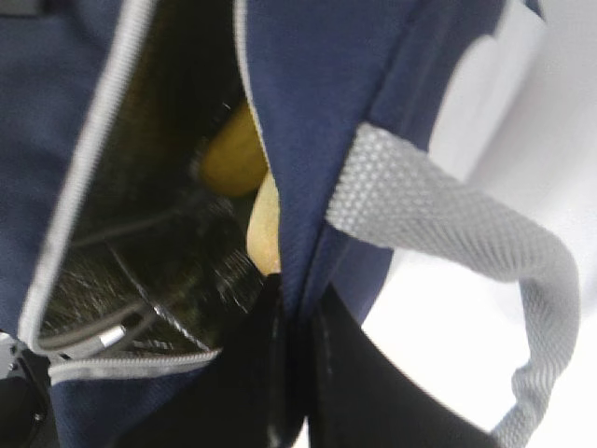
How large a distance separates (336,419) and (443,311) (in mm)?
254

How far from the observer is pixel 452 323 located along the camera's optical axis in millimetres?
292

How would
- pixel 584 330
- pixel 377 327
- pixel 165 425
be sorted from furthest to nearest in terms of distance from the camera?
1. pixel 377 327
2. pixel 584 330
3. pixel 165 425

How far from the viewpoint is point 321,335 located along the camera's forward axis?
86 millimetres

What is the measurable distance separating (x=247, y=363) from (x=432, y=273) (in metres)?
0.243

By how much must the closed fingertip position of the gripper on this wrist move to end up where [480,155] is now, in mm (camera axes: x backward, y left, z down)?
(-166, -113, -58)

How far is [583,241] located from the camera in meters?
0.254

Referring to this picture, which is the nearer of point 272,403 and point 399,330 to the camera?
point 272,403

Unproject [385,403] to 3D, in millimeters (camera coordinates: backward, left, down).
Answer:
(-65, -12, 28)

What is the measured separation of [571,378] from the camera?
0.255 meters

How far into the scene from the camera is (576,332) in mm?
249

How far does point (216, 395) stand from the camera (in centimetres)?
6.8

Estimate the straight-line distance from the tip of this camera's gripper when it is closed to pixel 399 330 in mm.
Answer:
211

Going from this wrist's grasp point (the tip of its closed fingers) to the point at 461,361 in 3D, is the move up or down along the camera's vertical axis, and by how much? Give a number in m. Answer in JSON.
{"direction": "down", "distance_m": 0.071}

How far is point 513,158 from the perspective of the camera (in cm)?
27.6

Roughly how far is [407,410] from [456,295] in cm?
24.5

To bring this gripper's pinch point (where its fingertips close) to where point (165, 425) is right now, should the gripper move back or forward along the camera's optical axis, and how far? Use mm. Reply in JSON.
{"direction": "back", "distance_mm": 61}

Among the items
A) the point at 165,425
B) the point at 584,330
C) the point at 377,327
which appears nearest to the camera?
the point at 165,425

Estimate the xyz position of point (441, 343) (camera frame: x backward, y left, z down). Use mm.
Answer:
(-296, -91, 88)

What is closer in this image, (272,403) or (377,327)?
(272,403)

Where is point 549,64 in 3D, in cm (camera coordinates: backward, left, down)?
(-26.6, -14.4, -8.2)

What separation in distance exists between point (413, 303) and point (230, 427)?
0.869 feet

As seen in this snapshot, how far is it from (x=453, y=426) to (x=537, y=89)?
0.260 m

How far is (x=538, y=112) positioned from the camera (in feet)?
0.883

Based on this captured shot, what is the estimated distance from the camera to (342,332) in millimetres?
87
